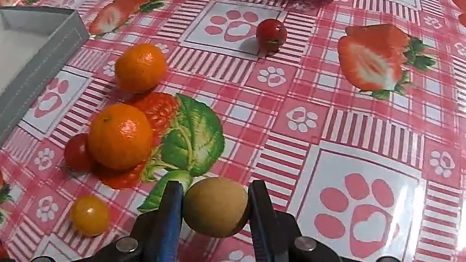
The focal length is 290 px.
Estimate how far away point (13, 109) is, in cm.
20.9
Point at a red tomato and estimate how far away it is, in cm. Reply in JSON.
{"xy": [79, 160], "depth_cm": 16.5}
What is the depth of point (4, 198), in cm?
17.5
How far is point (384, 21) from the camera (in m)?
0.210
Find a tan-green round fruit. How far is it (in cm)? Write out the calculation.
Pixel: (214, 208)
Opposite edges: (215, 177), (215, 237)
Span in pixels = 237 − 177 = 60 px
True span ≈ 2.4 cm
Depth = focal length × true span ÷ span in pixels = 290 × 2.4 ÷ 60 = 11.6 cm
